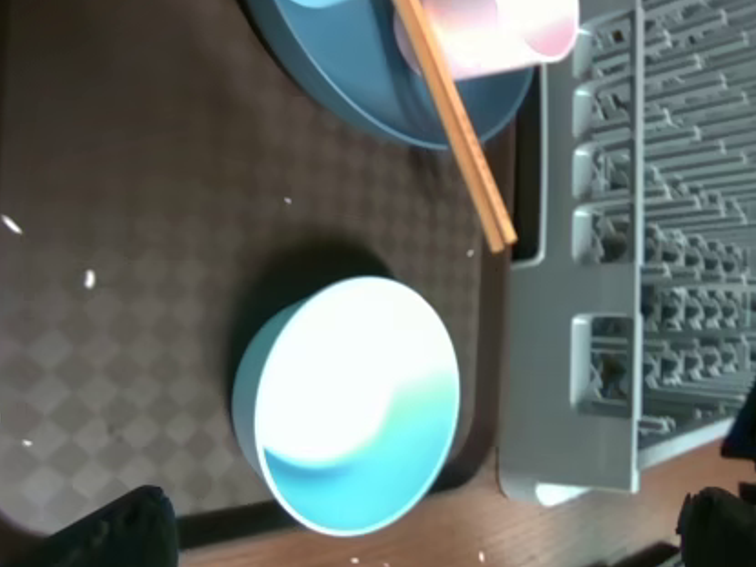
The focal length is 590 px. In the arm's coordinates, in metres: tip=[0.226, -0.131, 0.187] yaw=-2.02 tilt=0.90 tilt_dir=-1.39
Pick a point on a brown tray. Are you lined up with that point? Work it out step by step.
Brown tray: pixel (197, 199)
Where the gripper would land, going straight down: (71, 398)
Gap right in the image ≈ 0.050 m
Gap up in the image ≈ 0.086 m
Image right, in the arm's axes = (cos(yaw), sin(yaw)) = (cos(-2.02), sin(-2.02)) = (-0.434, -0.901)
Image up, in the arm's axes = (-sin(yaw), cos(yaw)) = (0.901, -0.434)
Move = gap right × image right + gap up × image up = 0.050 × (-0.434, -0.901) + 0.086 × (0.901, -0.434) = (0.056, -0.082) m
Target = tip + move = (0.226, -0.131) + (0.056, -0.082) = (0.282, -0.213) m
Distance to move = √(0.056² + (-0.082)²) = 0.099 m
Lined up (within 0.02 m)? 0.099 ≥ 0.02, so no
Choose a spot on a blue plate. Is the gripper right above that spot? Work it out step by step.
Blue plate: pixel (332, 44)
Where the gripper would land, going straight down: (71, 398)
Gap right in the image ≈ 0.117 m
Gap up in the image ≈ 0.179 m
Image right, in the arm's axes = (cos(yaw), sin(yaw)) = (cos(-2.02), sin(-2.02)) = (-0.434, -0.901)
Image up, in the arm's axes = (-sin(yaw), cos(yaw)) = (0.901, -0.434)
Move = gap right × image right + gap up × image up = 0.117 × (-0.434, -0.901) + 0.179 × (0.901, -0.434) = (0.111, -0.183) m
Target = tip + move = (0.226, -0.131) + (0.111, -0.183) = (0.337, -0.314) m
Distance to move = √(0.111² + (-0.183)²) = 0.214 m
Lined up (within 0.02 m)? 0.214 ≥ 0.02, so no
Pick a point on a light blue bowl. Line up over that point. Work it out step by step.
Light blue bowl: pixel (347, 374)
Where the gripper would land, going straight down: (71, 398)
Gap right in the image ≈ 0.133 m
Gap up in the image ≈ 0.003 m
Image right, in the arm's axes = (cos(yaw), sin(yaw)) = (cos(-2.02), sin(-2.02)) = (-0.434, -0.901)
Image up, in the arm's axes = (-sin(yaw), cos(yaw)) = (0.901, -0.434)
Move = gap right × image right + gap up × image up = 0.133 × (-0.434, -0.901) + 0.003 × (0.901, -0.434) = (-0.055, -0.121) m
Target = tip + move = (0.226, -0.131) + (-0.055, -0.121) = (0.171, -0.252) m
Distance to move = √((-0.055)² + (-0.121)²) = 0.133 m
Lined up before moving (within 0.02 m)? 0.133 ≥ 0.02, so no
